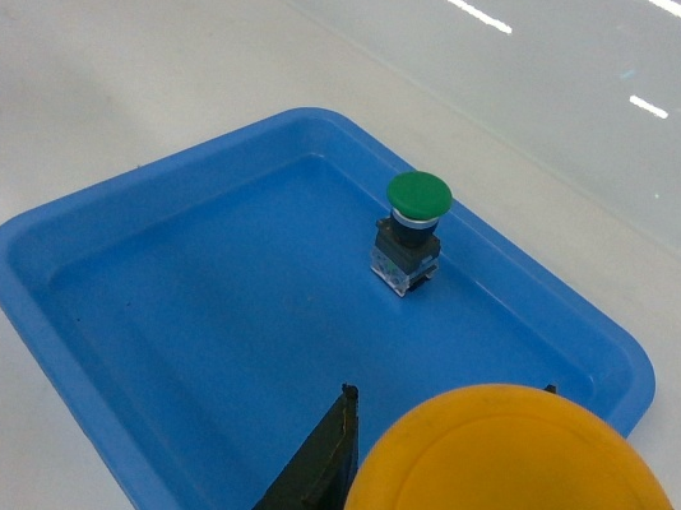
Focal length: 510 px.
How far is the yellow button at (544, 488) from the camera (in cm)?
6.4
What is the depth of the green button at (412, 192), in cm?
30.3
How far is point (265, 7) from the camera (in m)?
0.57
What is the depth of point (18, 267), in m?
0.28
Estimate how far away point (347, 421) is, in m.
0.09
